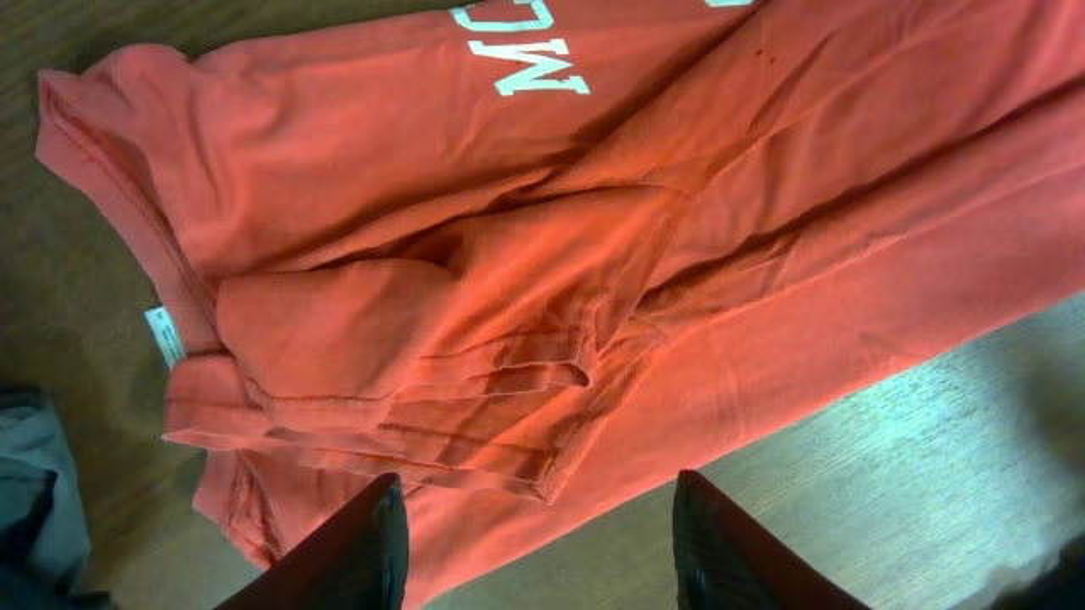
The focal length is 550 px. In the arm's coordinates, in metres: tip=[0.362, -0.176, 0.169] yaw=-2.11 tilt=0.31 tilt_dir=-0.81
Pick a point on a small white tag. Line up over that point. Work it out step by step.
Small white tag: at (160, 321)
Going straight down, the gripper lands at: (511, 320)
Gap right in the image ≈ -0.162 m
Gap up in the image ≈ -0.002 m
Image right, in the arm's axes = (cos(yaw), sin(yaw)) = (cos(-2.11), sin(-2.11)) = (-0.513, -0.858)
Image up, in the arm's axes = (-sin(yaw), cos(yaw)) = (0.858, -0.513)
Move = gap right · image right + gap up · image up = -0.162 · (-0.513, -0.858) + (-0.002) · (0.858, -0.513) = (0.081, 0.140) m
New position = tip + move = (0.362, -0.176) + (0.081, 0.140) = (0.443, -0.036) m
Length of the move = √(0.081² + 0.140²) = 0.162 m
Lined up to begin with (within 0.02 m)? 0.162 ≥ 0.02, so no
